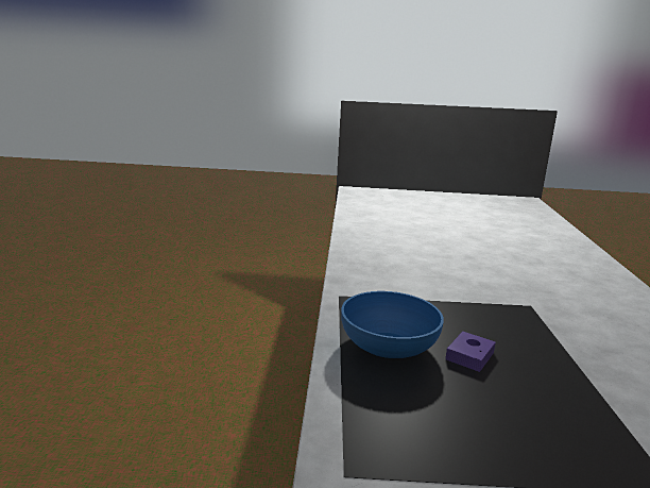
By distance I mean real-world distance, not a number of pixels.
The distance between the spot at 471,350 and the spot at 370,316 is 8.2 in.
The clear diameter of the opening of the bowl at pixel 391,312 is 7.1 in.
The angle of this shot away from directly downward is 70°.
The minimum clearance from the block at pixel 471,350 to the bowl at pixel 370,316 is 1.0 in.
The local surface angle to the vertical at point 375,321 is 52°.
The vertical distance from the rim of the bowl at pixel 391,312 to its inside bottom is 2.7 in.
